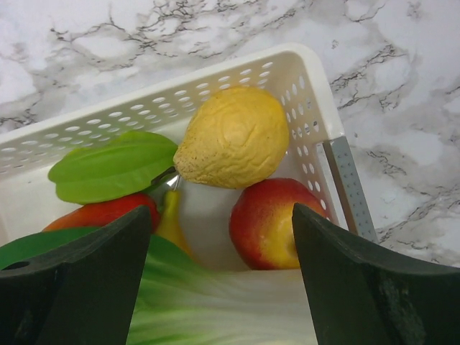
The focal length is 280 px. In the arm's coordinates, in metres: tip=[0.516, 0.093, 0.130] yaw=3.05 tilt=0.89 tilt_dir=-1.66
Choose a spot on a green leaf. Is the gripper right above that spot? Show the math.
Green leaf: at (111, 172)
Where the gripper would land: (225, 197)
Offset right in the picture ≈ -0.081 m
Offset up in the picture ≈ 0.024 m
Picture right, in the arm's axes = (cos(yaw), sin(yaw)) = (cos(3.05), sin(3.05)) = (-0.996, 0.091)
Picture up, in the arm's axes = (-sin(yaw), cos(yaw)) = (-0.091, -0.996)
Move = offset right × picture right + offset up × picture up = -0.081 × (-0.996, 0.091) + 0.024 × (-0.091, -0.996) = (0.078, -0.031) m
Target = tip + move = (0.516, 0.093) + (0.078, -0.031) = (0.594, 0.062) m
Length of the move = √(0.078² + (-0.031)²) = 0.084 m
Lined up (within 0.02 m)? 0.084 ≥ 0.02, so no
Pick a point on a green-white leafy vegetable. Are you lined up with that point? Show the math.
Green-white leafy vegetable: at (189, 305)
Where the gripper would land: (225, 197)
Offset right in the picture ≈ -0.018 m
Offset up in the picture ≈ -0.052 m
Picture right, in the arm's axes = (cos(yaw), sin(yaw)) = (cos(3.05), sin(3.05)) = (-0.996, 0.091)
Picture up, in the arm's axes = (-sin(yaw), cos(yaw)) = (-0.091, -0.996)
Move = offset right × picture right + offset up × picture up = -0.018 × (-0.996, 0.091) + (-0.052) × (-0.091, -0.996) = (0.023, 0.050) m
Target = tip + move = (0.516, 0.093) + (0.023, 0.050) = (0.539, 0.143) m
Length of the move = √(0.023² + 0.050²) = 0.055 m
Lined up (within 0.02 m)? 0.055 ≥ 0.02, so no
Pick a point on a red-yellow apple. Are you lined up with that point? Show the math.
Red-yellow apple: at (261, 219)
Where the gripper would land: (225, 197)
Offset right in the picture ≈ 0.025 m
Offset up in the picture ≈ -0.010 m
Picture right, in the arm's axes = (cos(yaw), sin(yaw)) = (cos(3.05), sin(3.05)) = (-0.996, 0.091)
Picture up, in the arm's axes = (-sin(yaw), cos(yaw)) = (-0.091, -0.996)
Move = offset right × picture right + offset up × picture up = 0.025 × (-0.996, 0.091) + (-0.010) × (-0.091, -0.996) = (-0.024, 0.012) m
Target = tip + move = (0.516, 0.093) + (-0.024, 0.012) = (0.492, 0.105) m
Length of the move = √((-0.024)² + 0.012²) = 0.027 m
Lined up (within 0.02 m)? 0.027 ≥ 0.02, so no
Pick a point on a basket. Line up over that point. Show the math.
Basket: at (288, 70)
Where the gripper would land: (225, 197)
Offset right in the picture ≈ 0.046 m
Offset up in the picture ≈ 0.091 m
Picture right, in the arm's axes = (cos(yaw), sin(yaw)) = (cos(3.05), sin(3.05)) = (-0.996, 0.091)
Picture up, in the arm's axes = (-sin(yaw), cos(yaw)) = (-0.091, -0.996)
Move = offset right × picture right + offset up × picture up = 0.046 × (-0.996, 0.091) + 0.091 × (-0.091, -0.996) = (-0.054, -0.086) m
Target = tip + move = (0.516, 0.093) + (-0.054, -0.086) = (0.462, 0.007) m
Length of the move = √((-0.054)² + (-0.086)²) = 0.102 m
Lined up before moving (within 0.02 m)? 0.102 ≥ 0.02, so no
